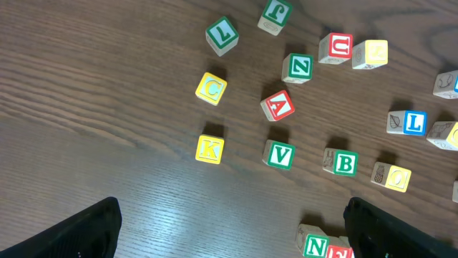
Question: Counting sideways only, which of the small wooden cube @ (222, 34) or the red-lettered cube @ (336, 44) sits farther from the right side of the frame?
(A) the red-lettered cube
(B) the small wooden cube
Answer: (B)

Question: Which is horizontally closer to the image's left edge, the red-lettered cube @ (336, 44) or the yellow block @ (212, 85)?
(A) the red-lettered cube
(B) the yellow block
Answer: (B)

